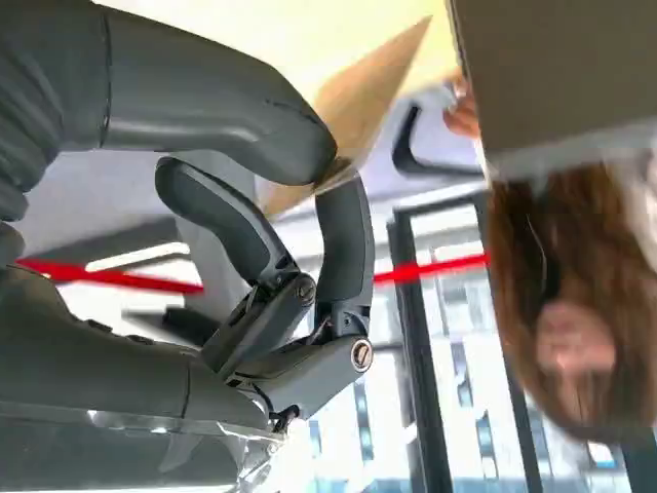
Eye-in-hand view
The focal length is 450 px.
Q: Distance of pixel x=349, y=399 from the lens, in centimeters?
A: 380.6 cm
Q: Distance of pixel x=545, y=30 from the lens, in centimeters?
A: 19.3 cm
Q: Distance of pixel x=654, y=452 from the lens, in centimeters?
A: 275.9 cm
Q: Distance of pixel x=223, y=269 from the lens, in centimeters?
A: 122.5 cm
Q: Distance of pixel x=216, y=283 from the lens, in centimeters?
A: 122.7 cm
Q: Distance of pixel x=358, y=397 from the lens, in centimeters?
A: 377.0 cm
